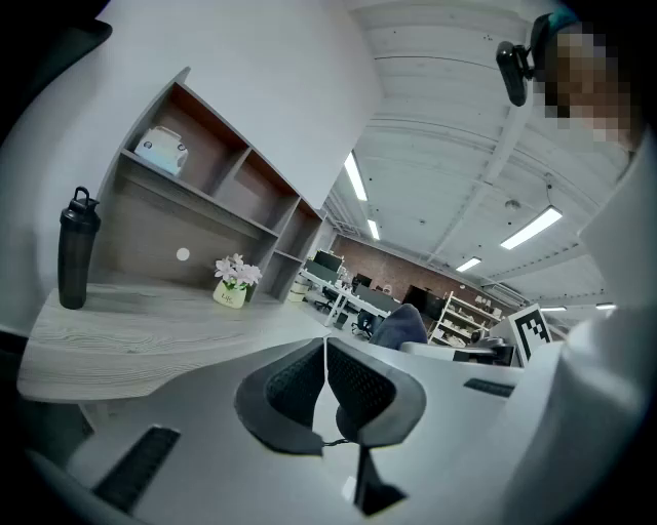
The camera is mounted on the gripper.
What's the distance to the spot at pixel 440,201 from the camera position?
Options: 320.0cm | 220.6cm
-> 220.6cm
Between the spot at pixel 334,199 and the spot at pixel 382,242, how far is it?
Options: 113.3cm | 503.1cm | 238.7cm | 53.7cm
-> 238.7cm
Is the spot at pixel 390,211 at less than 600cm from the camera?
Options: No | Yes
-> Yes
